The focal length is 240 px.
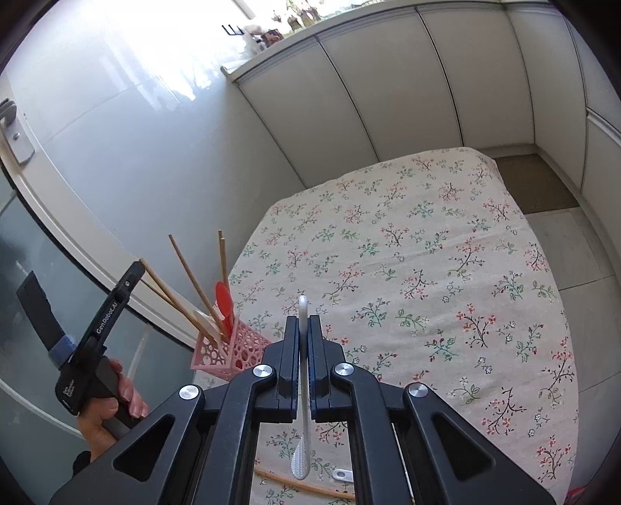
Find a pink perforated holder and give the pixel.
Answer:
(233, 350)

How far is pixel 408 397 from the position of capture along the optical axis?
0.063 meters

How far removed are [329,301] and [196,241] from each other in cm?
43.7

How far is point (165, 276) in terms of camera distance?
0.523 metres

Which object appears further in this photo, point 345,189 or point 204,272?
point 204,272

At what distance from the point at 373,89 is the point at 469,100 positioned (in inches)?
15.79

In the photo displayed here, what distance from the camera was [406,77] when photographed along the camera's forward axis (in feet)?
2.065

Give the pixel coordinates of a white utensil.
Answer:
(304, 389)

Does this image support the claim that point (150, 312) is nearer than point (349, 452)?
No

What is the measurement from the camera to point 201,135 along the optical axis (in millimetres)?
650

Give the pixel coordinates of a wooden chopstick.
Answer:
(302, 485)

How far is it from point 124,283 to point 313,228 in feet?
1.308

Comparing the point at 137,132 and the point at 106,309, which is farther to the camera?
the point at 137,132

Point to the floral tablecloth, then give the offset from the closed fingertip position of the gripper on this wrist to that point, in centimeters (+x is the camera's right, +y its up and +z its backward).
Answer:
(427, 272), offset (18.1, 2.2, -18.7)

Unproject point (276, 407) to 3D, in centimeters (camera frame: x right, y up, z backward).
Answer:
(-0.9, -4.8, -6.9)

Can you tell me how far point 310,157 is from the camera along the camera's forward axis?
3.436 feet

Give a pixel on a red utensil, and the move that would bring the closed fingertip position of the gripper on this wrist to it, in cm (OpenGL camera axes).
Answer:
[224, 297], offset (-9.2, -0.4, -13.3)

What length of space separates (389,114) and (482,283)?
2.685 ft

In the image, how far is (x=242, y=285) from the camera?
50.6cm

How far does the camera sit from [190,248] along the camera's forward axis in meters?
0.601

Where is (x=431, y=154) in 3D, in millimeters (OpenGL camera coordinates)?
(303, 256, -465)

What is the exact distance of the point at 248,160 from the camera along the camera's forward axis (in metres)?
0.849
